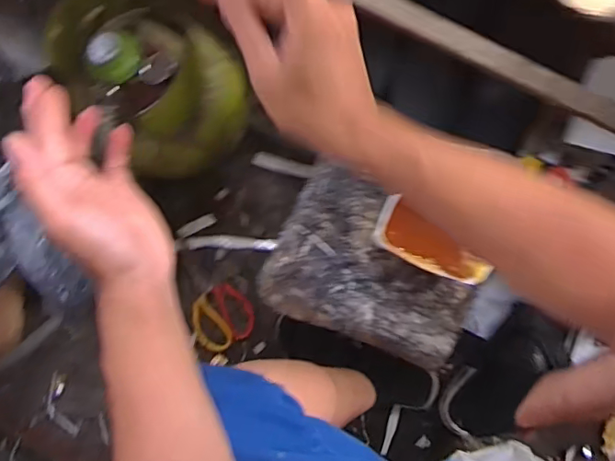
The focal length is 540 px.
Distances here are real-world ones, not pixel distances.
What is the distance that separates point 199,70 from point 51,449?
2.284 feet

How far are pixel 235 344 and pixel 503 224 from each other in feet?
2.142

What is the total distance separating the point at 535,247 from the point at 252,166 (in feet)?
2.163

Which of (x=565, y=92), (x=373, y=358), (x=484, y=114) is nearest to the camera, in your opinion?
(x=565, y=92)

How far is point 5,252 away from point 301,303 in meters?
0.482

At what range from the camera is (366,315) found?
0.657 m

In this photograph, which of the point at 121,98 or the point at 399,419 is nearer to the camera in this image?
the point at 121,98

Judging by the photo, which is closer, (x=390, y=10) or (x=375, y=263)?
(x=390, y=10)

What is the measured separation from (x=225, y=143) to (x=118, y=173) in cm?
35.7

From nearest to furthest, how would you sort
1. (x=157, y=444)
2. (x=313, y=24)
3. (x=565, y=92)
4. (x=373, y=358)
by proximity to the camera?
(x=313, y=24), (x=157, y=444), (x=565, y=92), (x=373, y=358)

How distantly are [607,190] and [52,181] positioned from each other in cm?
78.4

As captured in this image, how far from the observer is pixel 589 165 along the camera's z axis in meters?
0.851

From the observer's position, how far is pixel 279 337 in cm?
92.6

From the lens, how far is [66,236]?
340 millimetres

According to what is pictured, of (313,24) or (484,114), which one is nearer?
(313,24)

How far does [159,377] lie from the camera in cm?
38.3

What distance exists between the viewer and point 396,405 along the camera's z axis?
911 mm

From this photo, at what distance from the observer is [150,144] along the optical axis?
71.1cm

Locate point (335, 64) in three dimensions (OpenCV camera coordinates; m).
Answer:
(0.018, -0.102, 0.330)

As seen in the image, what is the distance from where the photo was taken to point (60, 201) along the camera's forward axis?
0.340 metres

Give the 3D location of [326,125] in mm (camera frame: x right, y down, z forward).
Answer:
(12, -67, 342)

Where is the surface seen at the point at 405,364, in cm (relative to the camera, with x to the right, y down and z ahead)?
(16.7, 22.8, 90.9)

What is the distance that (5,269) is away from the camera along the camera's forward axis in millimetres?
798
